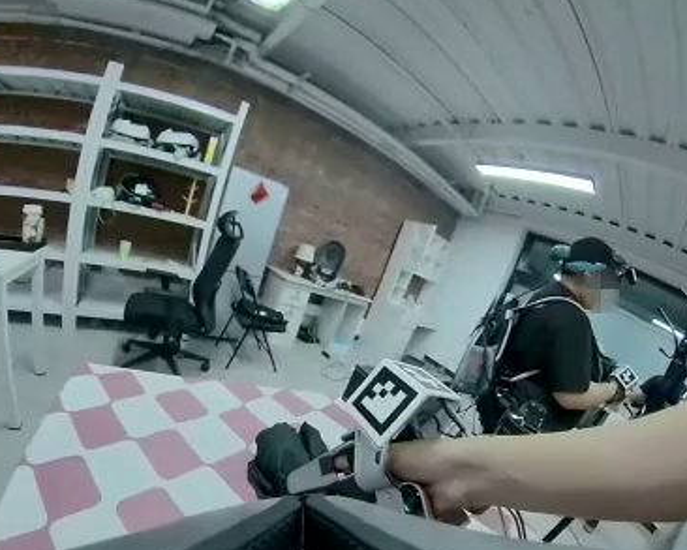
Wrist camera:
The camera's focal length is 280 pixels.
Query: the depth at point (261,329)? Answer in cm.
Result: Roughly 224.2 cm.
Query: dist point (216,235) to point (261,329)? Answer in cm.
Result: approx 91.6 cm
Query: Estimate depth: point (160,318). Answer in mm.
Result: About 1534 mm from the camera.
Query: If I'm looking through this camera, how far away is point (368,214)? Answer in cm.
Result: It's about 405.4 cm away.
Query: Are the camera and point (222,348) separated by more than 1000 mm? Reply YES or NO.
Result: YES
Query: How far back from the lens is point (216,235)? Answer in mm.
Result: That's 2382 mm.
